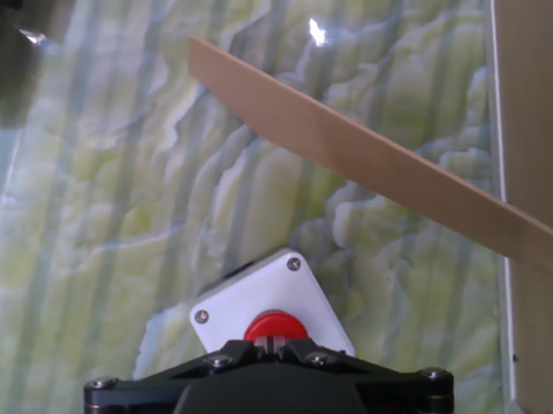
**Question:** What depth does the camera see the spot at pixel (x=42, y=156) at in inches? Return JSON.
**Answer:** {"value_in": 13.5}

**Question:** How far do you reckon the spot at pixel (x=487, y=250) is from the spot at pixel (x=258, y=136) in inches? Return JSON.
**Answer:** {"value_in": 7.1}

**Question:** Give me the range from the camera to the spot at pixel (x=392, y=224). Give it in inches. Return JSON.
**Answer:** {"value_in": 14.2}

**Question:** The spot at pixel (x=258, y=136) — depth in inches? Return JSON.
**Answer:** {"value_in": 14.0}

